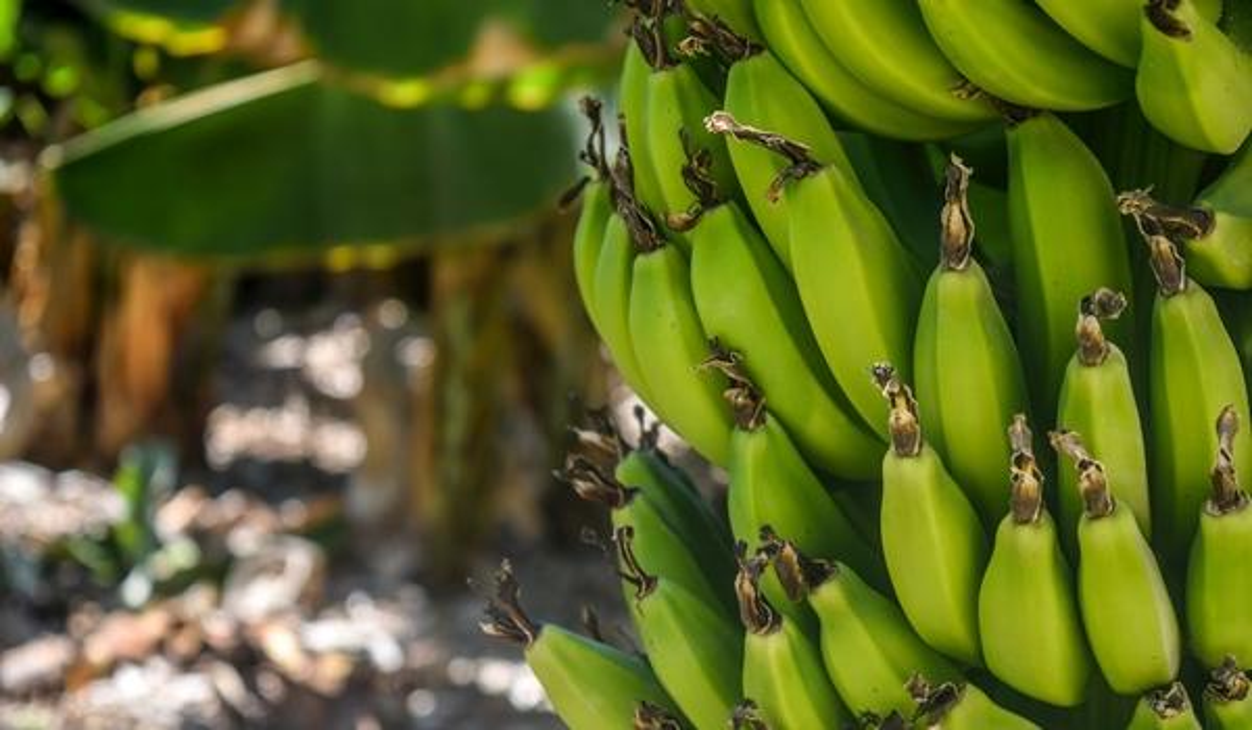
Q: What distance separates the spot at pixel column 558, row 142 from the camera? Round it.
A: 282 cm
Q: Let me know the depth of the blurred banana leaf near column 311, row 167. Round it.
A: 285 cm
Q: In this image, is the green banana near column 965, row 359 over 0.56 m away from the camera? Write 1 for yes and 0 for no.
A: 1
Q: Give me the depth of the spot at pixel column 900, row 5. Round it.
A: 116 cm
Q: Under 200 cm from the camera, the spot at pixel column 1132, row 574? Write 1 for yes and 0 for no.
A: 1
